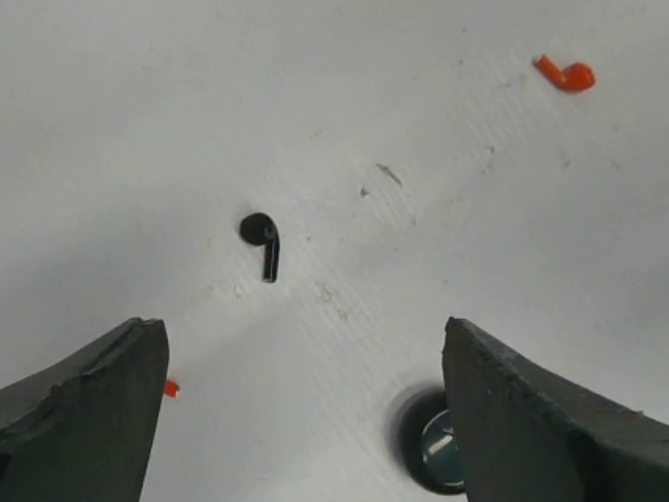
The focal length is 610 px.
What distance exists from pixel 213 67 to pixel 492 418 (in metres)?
0.23

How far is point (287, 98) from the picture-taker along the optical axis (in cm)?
29.4

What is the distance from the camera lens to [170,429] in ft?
0.90

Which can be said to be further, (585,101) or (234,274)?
(585,101)

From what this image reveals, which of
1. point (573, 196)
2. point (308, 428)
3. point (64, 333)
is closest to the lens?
point (64, 333)

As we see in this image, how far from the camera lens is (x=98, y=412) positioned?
0.331 feet

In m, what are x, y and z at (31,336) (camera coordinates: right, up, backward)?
(-0.133, -0.038, -0.261)

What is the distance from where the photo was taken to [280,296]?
0.945 feet

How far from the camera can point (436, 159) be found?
31.0cm

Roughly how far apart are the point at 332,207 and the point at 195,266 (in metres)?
0.07

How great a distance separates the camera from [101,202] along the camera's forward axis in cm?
27.1

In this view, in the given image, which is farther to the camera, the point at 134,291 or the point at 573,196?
the point at 573,196

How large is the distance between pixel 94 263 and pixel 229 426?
0.318 feet

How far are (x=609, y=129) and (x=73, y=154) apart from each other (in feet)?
0.90

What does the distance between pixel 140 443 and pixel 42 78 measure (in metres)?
0.21

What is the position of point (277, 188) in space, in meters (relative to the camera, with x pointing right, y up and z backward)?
(-0.027, 0.030, -0.290)

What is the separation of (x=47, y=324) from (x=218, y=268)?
0.08 meters

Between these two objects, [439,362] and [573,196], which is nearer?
[439,362]

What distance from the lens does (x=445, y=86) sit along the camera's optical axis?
1.029 feet

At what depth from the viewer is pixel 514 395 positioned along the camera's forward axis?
3.78 inches

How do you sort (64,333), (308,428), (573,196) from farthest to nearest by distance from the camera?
1. (573,196)
2. (308,428)
3. (64,333)

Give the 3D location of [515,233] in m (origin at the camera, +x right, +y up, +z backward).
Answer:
(0.093, 0.009, -0.319)

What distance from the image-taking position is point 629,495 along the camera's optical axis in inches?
2.43
